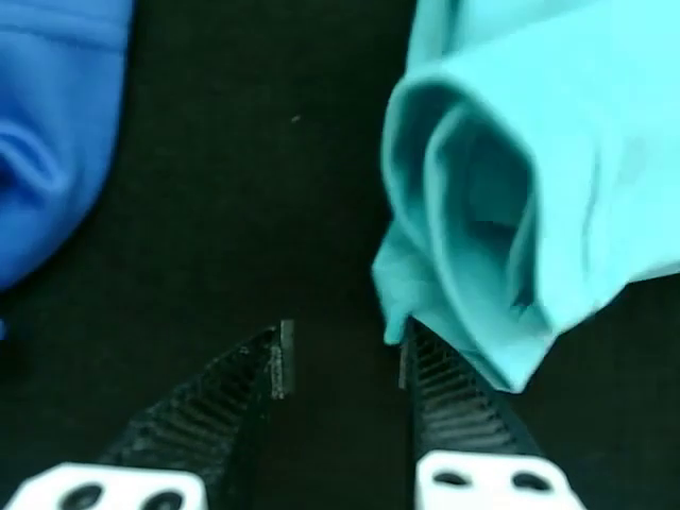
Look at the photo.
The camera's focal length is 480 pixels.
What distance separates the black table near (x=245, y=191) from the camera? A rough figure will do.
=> 6 inches, roughly.
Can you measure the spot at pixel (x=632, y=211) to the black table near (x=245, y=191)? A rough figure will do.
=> Around 4 inches, point to point.
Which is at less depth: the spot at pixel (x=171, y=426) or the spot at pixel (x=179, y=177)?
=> The spot at pixel (x=171, y=426), by the look of it.
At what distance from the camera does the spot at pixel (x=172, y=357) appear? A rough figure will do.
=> Looks like 6 inches.
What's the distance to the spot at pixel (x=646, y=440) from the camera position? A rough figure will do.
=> Somewhere near 6 inches.
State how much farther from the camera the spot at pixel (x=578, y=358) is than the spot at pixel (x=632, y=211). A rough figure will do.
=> By about 1 inch.
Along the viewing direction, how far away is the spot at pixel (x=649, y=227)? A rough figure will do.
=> 5 inches from the camera.
